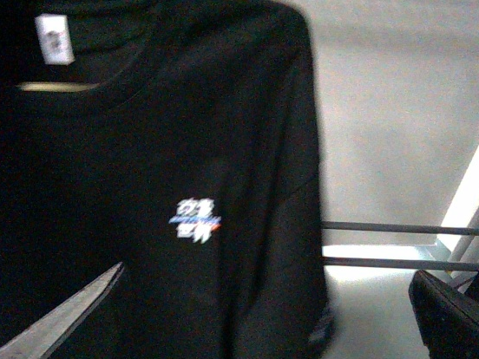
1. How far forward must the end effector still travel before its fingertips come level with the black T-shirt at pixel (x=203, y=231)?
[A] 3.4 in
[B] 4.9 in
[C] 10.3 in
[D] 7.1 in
[D]
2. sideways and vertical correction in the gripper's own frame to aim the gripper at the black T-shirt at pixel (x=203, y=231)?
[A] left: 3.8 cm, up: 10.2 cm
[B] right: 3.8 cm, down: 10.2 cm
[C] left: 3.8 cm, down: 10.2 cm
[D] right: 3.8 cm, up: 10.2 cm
[C]
